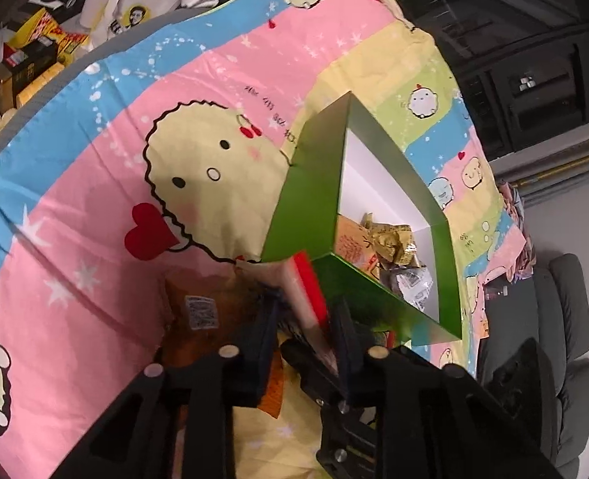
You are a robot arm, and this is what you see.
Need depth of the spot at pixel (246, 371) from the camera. about 7.3 centimeters
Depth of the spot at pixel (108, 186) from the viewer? about 10.9 centimeters
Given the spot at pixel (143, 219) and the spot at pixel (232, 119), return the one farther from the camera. the spot at pixel (232, 119)
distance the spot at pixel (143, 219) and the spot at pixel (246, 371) about 9.8 centimeters
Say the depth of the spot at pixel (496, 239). about 66.1 centimeters
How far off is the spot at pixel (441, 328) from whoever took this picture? about 21.3 centimeters
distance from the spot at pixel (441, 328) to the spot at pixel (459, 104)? about 55.8 centimeters
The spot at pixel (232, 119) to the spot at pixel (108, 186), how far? about 11.9 centimeters
